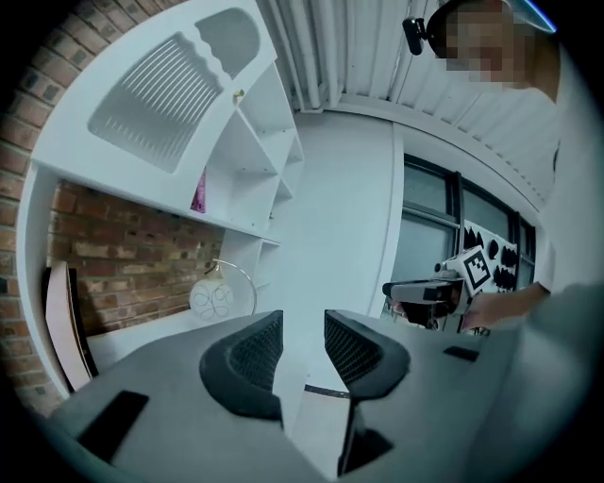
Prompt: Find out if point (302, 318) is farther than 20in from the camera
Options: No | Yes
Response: Yes

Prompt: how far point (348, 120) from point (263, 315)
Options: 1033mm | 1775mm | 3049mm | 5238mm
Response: 1775mm

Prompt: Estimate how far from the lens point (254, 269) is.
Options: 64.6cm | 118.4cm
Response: 64.6cm

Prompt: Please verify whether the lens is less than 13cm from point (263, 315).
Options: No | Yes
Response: Yes

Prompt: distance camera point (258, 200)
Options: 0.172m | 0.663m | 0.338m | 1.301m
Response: 0.663m

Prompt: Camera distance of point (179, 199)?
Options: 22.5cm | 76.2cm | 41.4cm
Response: 22.5cm

